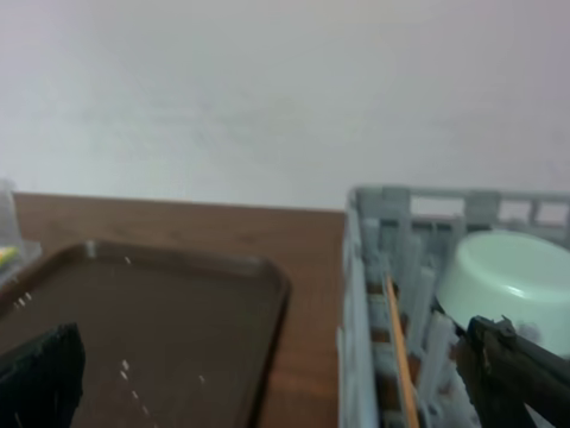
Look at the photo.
What's the horizontal offset of the rack near x=356, y=296 from the tool tip in this view, in centimetres? Answer: 6.2 cm right
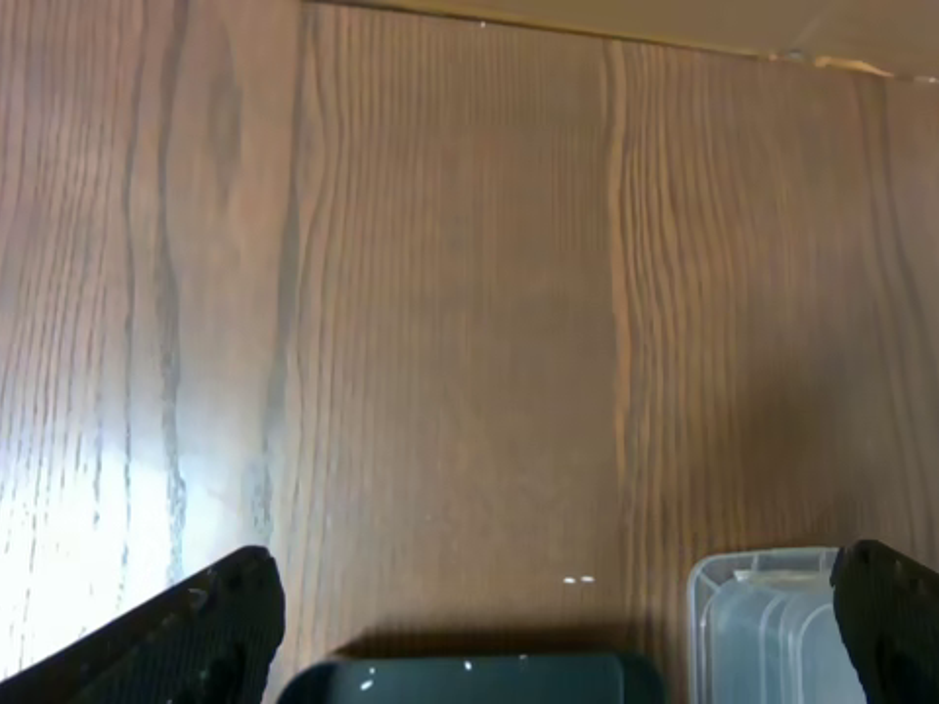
What's the horizontal offset of the tub near x=783, y=616 from the tool tip in this view, in centimetres? Answer: 10.4 cm right
